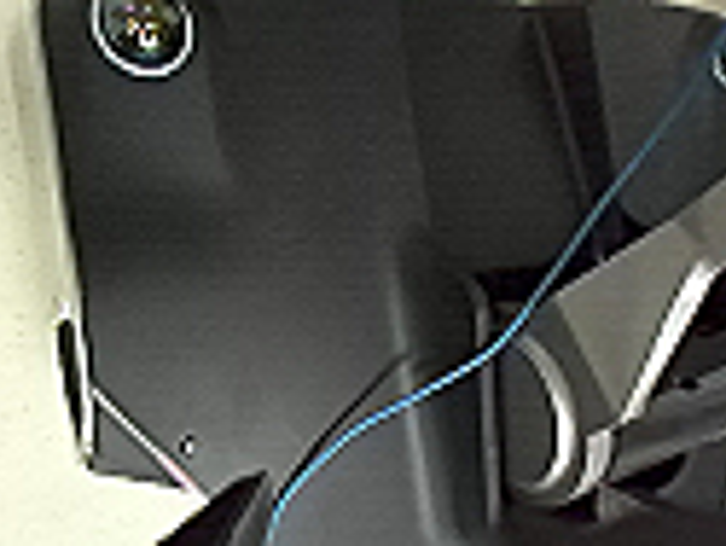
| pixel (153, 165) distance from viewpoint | 29.1 cm |
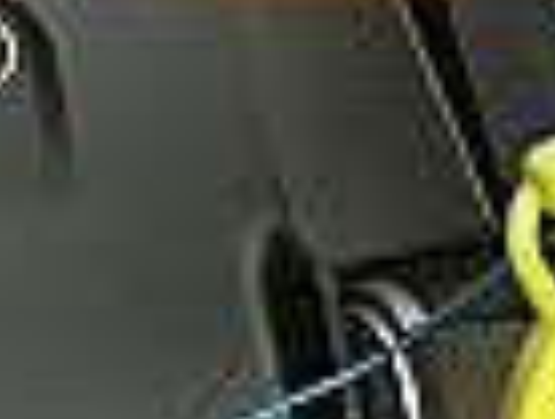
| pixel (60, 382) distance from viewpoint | 42.2 cm |
